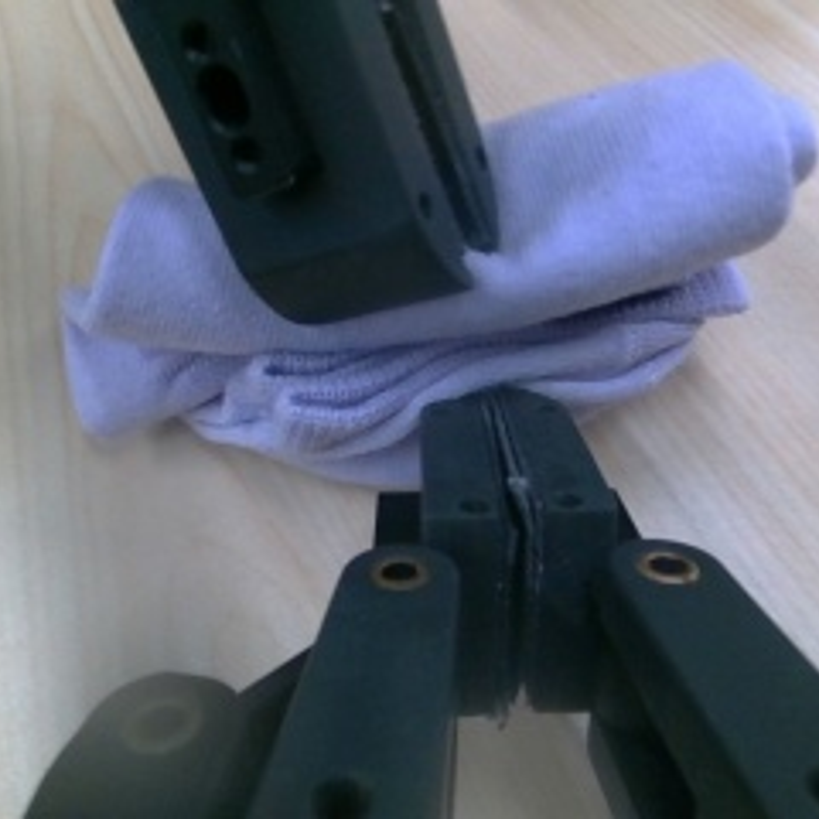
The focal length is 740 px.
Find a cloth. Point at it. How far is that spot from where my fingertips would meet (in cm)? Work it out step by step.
Where the fingertips would meet: at (480, 452), depth ≈ 11.2 cm
Cloth: at (650, 168), depth ≈ 8.4 cm
Forward = object depth - fingertip depth = 8.4 - 11.2 = -2.8 cm
Right of the fingertips ≈ 1.7 cm
Down from the fingertips ≈ -3.4 cm
Total distance = sqrt(forward^2 + right^2 + down^2) = sqrt((-2.8)^2 + 1.7^2 + (-3.4)^2) = 4.7 cm
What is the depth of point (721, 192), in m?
0.082
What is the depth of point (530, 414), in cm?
8.5
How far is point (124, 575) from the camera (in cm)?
11.4
